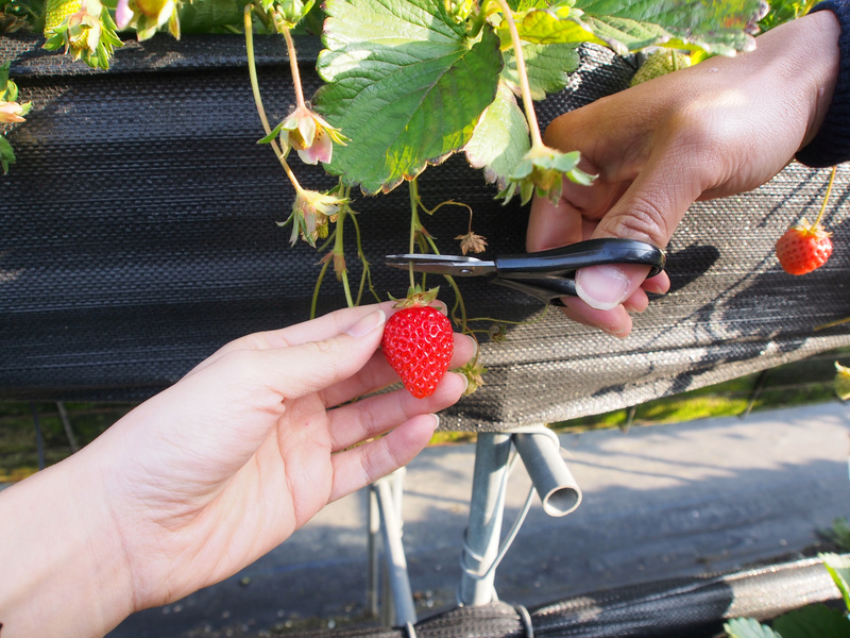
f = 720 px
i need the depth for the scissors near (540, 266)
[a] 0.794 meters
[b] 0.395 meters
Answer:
b
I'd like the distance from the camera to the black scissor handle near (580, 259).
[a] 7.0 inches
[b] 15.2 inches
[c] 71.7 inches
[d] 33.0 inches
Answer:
b
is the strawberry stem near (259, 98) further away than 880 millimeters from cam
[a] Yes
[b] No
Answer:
b
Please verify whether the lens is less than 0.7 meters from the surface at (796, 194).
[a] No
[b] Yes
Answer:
b
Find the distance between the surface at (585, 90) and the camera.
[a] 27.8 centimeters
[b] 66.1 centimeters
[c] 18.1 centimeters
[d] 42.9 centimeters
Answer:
d
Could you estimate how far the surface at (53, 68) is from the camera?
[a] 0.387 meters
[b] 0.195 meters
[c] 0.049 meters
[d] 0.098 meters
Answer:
a
